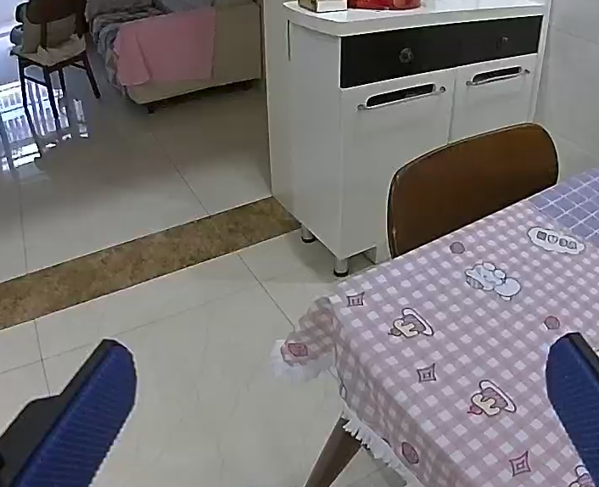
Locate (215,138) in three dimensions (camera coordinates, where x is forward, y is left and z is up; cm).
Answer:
(271.2, 45.1, 54.8)

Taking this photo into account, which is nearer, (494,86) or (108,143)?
(494,86)

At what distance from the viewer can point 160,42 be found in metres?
2.71

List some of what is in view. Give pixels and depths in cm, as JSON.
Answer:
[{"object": "white cabinet", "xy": [414, 97], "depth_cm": 151.8}, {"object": "brown chair", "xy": [469, 186], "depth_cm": 85.9}]

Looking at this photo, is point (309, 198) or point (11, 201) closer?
point (309, 198)

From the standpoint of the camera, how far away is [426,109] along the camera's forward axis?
1.57 meters

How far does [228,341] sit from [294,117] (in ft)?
2.51

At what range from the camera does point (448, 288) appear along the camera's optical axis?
68.5 centimetres

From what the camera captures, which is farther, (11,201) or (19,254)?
(11,201)

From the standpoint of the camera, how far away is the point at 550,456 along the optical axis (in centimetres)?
47.0

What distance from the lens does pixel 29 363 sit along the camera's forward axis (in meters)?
1.48

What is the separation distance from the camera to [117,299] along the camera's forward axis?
1.73 meters

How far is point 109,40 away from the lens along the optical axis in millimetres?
2996

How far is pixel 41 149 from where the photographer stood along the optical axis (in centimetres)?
267.9

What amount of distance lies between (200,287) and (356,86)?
0.85 metres

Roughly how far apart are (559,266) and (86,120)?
2945 millimetres

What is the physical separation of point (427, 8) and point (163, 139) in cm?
170.9

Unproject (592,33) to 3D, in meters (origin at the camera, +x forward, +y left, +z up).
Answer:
(1.487, -1.000, 0.708)
